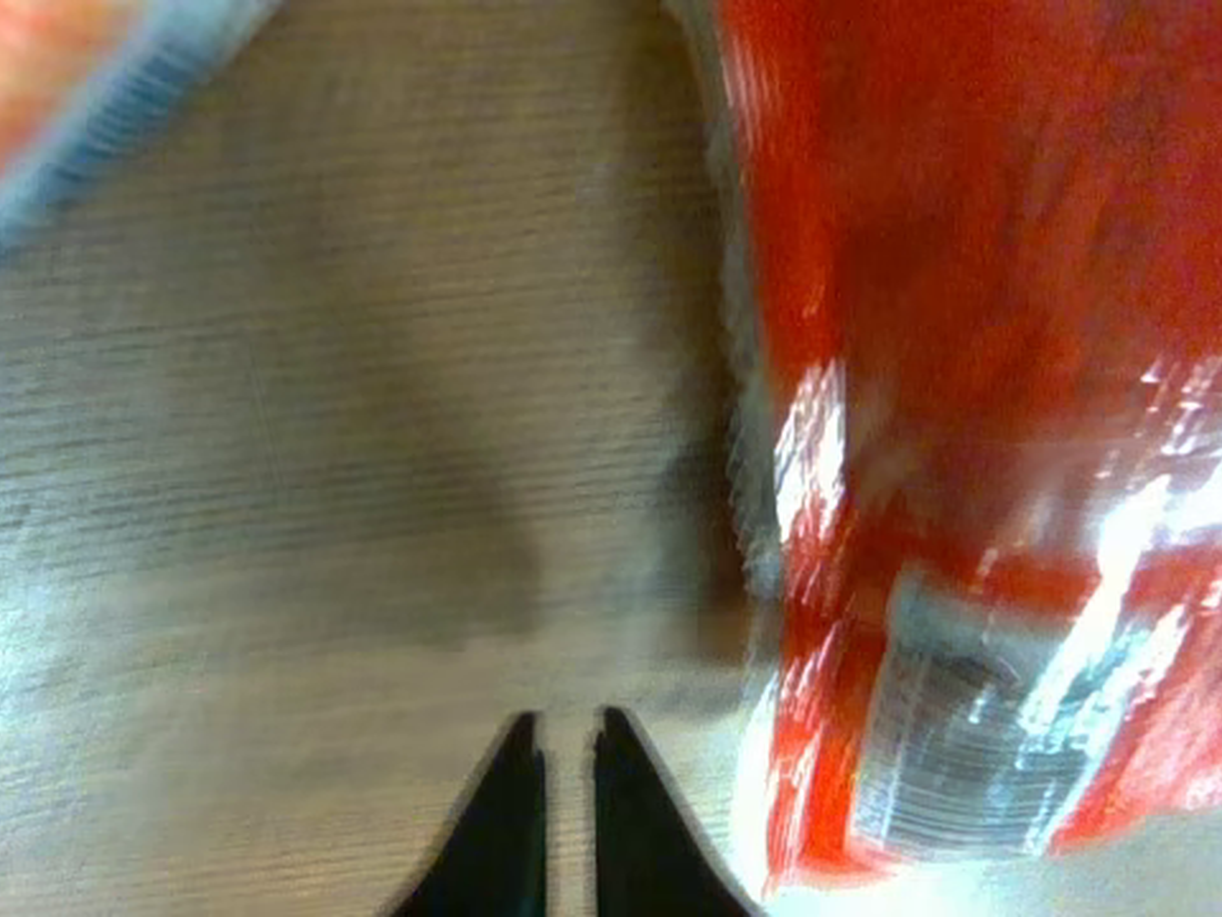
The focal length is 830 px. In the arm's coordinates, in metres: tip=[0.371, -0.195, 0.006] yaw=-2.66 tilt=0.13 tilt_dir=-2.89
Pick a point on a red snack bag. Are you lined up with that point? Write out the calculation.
Red snack bag: pixel (1065, 194)
Going straight down, the gripper lands at: (556, 665)
Offset right in the picture ~ 0.048 m
Offset up in the picture ~ 0.060 m
Picture right, in the arm's axes = (cos(yaw), sin(yaw)) = (cos(-2.66), sin(-2.66)) = (-0.886, -0.463)
Picture up, in the arm's axes = (-sin(yaw), cos(yaw)) = (0.463, -0.886)
Move = offset right * picture right + offset up * picture up = 0.048 * (-0.886, -0.463) + 0.060 * (0.463, -0.886) = (-0.015, -0.075) m
New position = tip + move = (0.371, -0.195) + (-0.015, -0.075) = (0.356, -0.270) m
Distance to move = sqrt((-0.015)**2 + (-0.075)**2) = 0.076 m
Lined up (within 0.02 m)? 0.076 >= 0.02, so no
